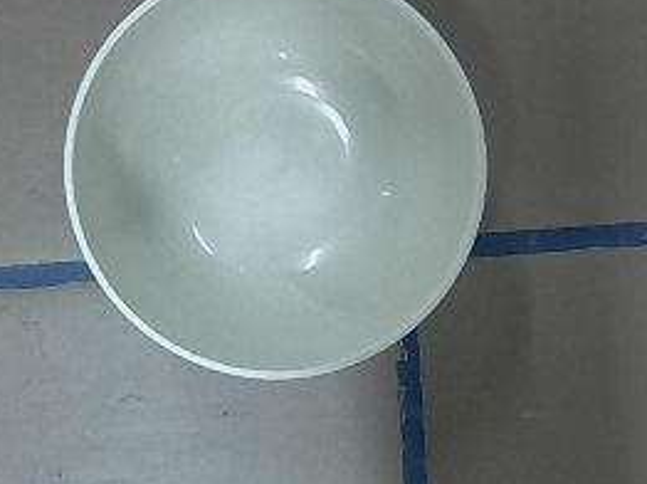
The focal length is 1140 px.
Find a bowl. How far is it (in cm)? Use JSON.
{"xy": [275, 151], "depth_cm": 47.6}
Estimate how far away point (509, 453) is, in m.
0.486
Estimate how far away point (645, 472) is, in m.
0.486
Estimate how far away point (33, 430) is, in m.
0.490
